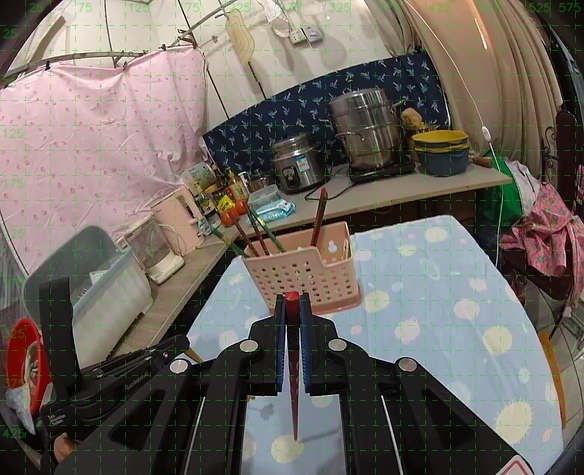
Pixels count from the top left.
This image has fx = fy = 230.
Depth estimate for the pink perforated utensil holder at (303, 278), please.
37.7 cm.
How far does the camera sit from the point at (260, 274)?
39.0 cm.
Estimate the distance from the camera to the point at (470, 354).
21.8 cm.
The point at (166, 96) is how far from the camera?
91.9 cm.
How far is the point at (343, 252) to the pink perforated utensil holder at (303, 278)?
8.9 cm.
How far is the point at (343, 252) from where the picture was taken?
40.4 cm.
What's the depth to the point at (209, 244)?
79.9 cm.
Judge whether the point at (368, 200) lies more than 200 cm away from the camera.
Nope.
